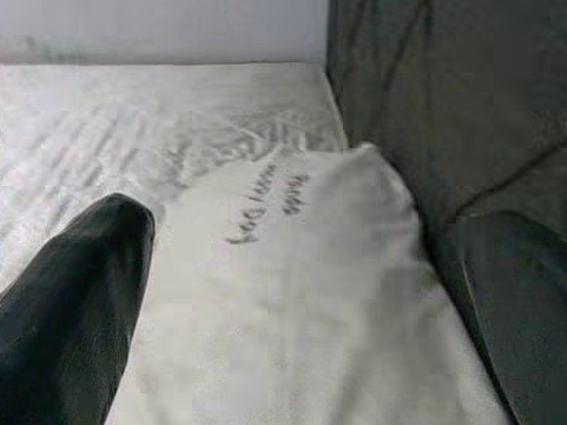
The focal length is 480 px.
- Which has the larger depth value, the point seen at (291, 334) or the surface at (223, 198)? Answer in a sentence.
- Between the point seen at (291, 334) and the surface at (223, 198), the greater distance from the camera belongs to the surface at (223, 198).
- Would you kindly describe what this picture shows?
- A white fabric item with dark handwriting on it lies on a pale, wrinkled surface beside a dark grey fabric surface, with dark gripper fingers at the sides and a pale wall behind.
- Okay, the surface at (490, 34) versus the surface at (452, 406): which one's closer to the camera? Answer in a sentence.
- Between the surface at (490, 34) and the surface at (452, 406), the one closer to the camera is the surface at (452, 406).
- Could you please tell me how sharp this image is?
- Rather soft and blurry
- I want to know how far the writing seen at (294, 196) is from the camera. [millimetres] No need to be exact. Answer in a sentence.
- The camera's distance to the writing seen at (294, 196) comes out to 496 mm.
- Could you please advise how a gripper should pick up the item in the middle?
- Pinch a fold or edge gently
